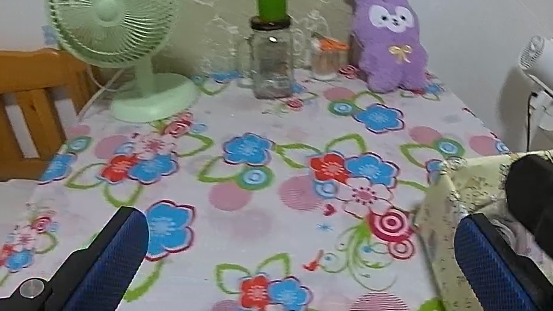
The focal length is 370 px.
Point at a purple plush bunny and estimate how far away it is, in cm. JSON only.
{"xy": [388, 40], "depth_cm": 66.1}
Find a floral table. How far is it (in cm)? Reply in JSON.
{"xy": [270, 177], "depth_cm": 46.6}
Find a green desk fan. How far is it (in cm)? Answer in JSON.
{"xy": [114, 20], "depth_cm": 46.7}
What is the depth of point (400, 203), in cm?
41.6
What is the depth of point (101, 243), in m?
0.085
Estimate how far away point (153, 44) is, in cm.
52.5
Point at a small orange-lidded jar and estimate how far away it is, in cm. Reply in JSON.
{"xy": [329, 58], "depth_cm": 70.4}
